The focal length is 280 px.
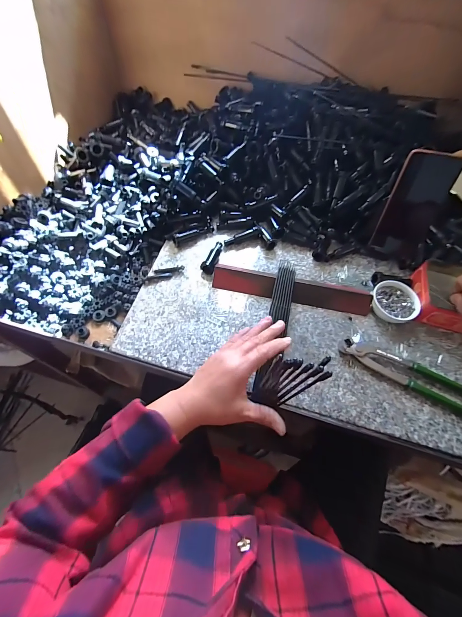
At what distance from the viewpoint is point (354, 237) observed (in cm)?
53.4

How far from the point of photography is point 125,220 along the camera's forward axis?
50.5cm

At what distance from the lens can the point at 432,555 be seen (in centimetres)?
86.7

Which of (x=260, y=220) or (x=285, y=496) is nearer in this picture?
(x=285, y=496)

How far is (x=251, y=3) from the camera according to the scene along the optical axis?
0.49 meters

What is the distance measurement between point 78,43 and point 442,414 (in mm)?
895

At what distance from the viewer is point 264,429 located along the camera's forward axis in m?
1.06

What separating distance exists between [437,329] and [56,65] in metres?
0.80

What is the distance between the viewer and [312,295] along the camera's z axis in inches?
19.13

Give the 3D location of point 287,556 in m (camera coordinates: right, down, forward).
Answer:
(0.049, 0.214, 0.242)

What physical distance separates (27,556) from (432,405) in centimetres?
50.4

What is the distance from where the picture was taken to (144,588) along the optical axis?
21.2 cm

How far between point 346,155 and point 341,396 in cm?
43.4

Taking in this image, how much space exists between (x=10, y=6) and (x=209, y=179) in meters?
0.36

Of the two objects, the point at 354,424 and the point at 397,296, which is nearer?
the point at 354,424

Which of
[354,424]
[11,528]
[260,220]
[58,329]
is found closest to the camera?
[11,528]

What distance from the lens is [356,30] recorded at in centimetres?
50.4

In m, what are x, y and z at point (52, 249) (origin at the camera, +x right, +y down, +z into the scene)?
(-0.291, -0.096, 0.453)

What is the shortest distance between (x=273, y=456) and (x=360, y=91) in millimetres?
1087

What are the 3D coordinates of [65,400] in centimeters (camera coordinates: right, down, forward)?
(-72.3, 40.1, 122.4)

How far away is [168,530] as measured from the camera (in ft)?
0.84

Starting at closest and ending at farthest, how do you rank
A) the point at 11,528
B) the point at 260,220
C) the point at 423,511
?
the point at 11,528 < the point at 260,220 < the point at 423,511
